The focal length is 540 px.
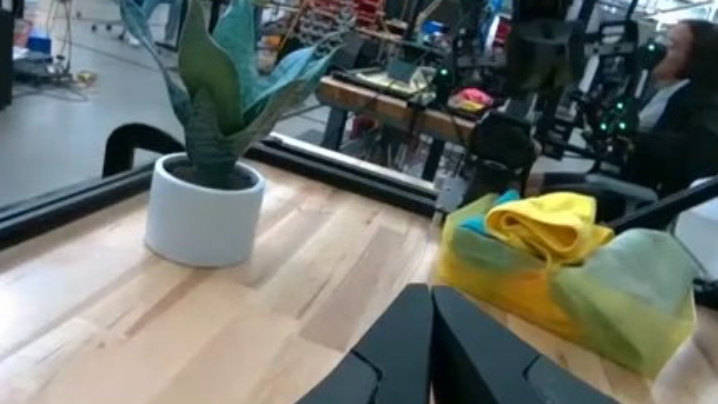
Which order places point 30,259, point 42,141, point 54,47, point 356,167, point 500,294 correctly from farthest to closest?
point 54,47 > point 42,141 > point 356,167 > point 500,294 > point 30,259

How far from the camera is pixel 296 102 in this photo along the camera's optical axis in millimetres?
498

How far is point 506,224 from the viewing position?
55.8 centimetres

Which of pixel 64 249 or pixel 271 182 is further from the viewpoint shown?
pixel 271 182

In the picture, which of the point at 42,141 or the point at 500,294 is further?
the point at 42,141

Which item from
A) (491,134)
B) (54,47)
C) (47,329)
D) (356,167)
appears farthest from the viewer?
(54,47)

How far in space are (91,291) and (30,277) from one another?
0.044 meters

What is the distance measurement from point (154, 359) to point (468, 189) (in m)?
0.525

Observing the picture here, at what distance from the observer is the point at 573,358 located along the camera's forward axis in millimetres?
495

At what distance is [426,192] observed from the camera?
0.840m

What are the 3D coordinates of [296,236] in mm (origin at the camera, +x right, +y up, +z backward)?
(-68, -38, -604)

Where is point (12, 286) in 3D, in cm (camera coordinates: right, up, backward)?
(-24.9, -6.1, -39.9)

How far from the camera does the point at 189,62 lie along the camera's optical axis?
44.9 centimetres

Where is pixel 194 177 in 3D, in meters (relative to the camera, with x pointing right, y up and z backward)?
(-0.152, 0.022, -0.512)

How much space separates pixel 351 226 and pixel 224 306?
10.34 inches

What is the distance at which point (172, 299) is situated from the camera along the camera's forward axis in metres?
0.434

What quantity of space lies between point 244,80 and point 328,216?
0.247 meters

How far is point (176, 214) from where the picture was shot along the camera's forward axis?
478 mm

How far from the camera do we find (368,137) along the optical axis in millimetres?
2300

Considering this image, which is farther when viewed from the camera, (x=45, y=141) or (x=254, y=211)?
(x=45, y=141)

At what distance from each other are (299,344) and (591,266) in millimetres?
305

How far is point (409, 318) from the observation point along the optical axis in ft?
0.279

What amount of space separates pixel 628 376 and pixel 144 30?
533 millimetres
